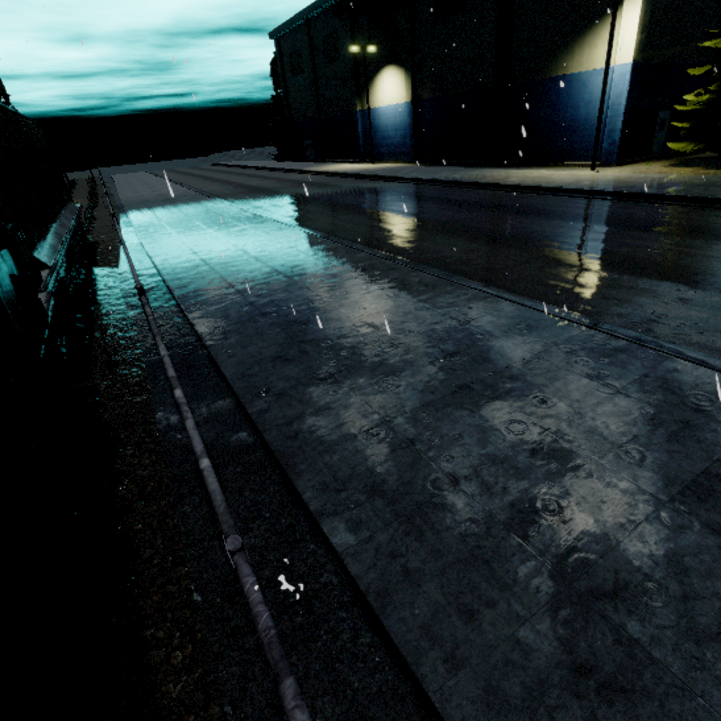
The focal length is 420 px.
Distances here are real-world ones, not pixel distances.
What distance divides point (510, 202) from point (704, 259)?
32.1 feet

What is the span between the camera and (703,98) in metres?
20.2

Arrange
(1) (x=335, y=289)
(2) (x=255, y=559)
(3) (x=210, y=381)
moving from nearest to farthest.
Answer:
(2) (x=255, y=559) → (3) (x=210, y=381) → (1) (x=335, y=289)

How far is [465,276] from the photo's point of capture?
9891 mm

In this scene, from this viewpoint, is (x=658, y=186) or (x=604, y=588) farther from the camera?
(x=658, y=186)

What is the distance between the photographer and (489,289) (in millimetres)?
8167

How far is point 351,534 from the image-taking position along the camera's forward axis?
357 centimetres

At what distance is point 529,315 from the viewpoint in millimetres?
6975

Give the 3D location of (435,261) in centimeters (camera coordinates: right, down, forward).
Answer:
(202, -266, 1117)

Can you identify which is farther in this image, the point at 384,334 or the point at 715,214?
the point at 715,214

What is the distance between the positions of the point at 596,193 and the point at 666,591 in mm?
18206

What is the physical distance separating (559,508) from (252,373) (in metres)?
4.35

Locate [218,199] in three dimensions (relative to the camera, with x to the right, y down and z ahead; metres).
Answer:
(-8.67, -9.86, 25.98)

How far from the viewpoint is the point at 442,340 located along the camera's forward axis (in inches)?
256

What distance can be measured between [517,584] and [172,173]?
74530mm

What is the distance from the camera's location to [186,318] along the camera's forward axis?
890 cm

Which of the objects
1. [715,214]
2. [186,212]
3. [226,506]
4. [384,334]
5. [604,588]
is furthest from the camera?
[186,212]

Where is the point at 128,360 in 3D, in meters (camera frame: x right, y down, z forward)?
(-3.88, -0.01, 7.25)

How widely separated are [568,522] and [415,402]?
2162mm

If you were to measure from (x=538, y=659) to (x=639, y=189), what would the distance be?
1914 centimetres

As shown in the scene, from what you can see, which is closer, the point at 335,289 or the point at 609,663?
the point at 609,663

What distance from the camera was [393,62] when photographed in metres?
38.8

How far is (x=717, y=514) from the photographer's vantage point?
3310 mm
